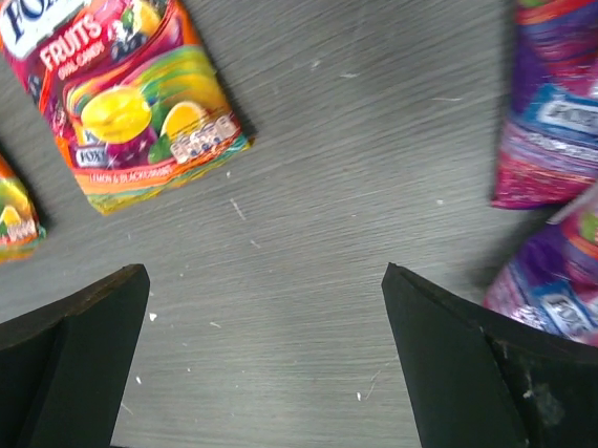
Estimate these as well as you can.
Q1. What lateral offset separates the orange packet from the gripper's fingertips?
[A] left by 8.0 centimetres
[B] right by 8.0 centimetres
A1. A

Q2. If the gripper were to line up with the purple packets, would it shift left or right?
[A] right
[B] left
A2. A

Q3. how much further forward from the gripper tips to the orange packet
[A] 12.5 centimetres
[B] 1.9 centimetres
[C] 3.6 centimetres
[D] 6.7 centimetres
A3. A

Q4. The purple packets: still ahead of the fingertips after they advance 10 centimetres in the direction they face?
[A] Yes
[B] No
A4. B

